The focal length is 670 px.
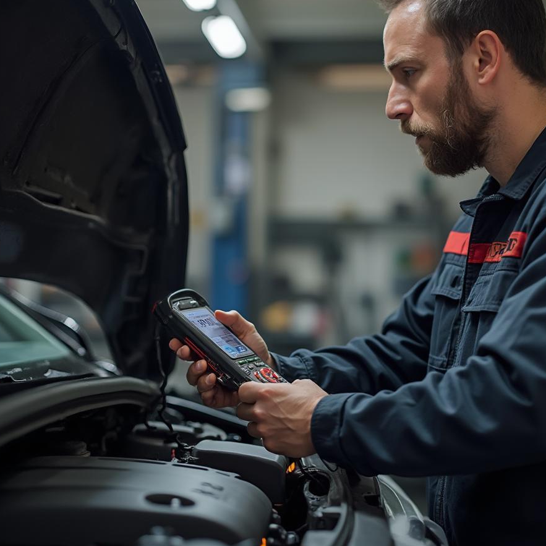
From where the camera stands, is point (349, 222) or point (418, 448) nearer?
point (418, 448)

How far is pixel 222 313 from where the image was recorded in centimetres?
144

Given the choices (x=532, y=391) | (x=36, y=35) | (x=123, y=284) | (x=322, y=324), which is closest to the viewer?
(x=532, y=391)

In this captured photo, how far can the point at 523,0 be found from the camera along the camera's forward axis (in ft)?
4.18

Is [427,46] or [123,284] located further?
[123,284]

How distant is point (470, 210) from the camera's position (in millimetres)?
1375

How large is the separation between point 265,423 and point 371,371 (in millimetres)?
466

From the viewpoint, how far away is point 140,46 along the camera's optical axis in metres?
1.32

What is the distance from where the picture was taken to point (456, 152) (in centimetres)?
132

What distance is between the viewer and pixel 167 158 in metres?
1.58

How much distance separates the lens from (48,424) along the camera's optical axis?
46.0 inches

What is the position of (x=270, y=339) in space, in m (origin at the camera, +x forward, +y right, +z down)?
(6.27, -0.02, 0.63)

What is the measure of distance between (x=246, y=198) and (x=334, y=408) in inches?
223

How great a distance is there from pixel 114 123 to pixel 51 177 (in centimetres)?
18

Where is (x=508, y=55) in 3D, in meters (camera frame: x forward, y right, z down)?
(1.25, 0.44, -0.41)

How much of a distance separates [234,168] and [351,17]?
5.90 ft

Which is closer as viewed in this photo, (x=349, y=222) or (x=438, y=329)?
(x=438, y=329)

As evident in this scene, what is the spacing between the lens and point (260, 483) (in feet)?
4.10

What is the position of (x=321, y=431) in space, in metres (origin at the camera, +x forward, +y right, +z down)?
(1.05, 0.08, 0.25)

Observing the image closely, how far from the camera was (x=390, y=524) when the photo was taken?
43.9 inches

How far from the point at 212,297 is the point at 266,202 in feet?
3.78

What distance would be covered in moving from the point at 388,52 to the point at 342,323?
18.0 ft

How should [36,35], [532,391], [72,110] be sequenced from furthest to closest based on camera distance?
[72,110] → [36,35] → [532,391]
